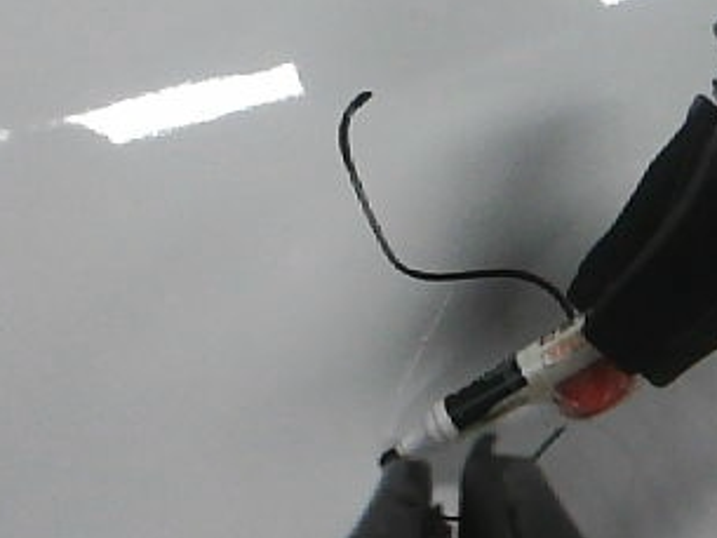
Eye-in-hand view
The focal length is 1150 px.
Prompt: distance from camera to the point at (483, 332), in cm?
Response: Roughly 38.7 cm.

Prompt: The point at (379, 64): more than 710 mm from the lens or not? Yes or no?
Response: No.

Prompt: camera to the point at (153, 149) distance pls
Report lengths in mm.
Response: Roughly 348 mm.

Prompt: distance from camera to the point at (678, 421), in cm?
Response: Roughly 41.4 cm.

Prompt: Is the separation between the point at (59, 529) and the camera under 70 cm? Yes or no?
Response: Yes.

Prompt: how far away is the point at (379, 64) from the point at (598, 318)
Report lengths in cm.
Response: Roughly 11.2 cm.

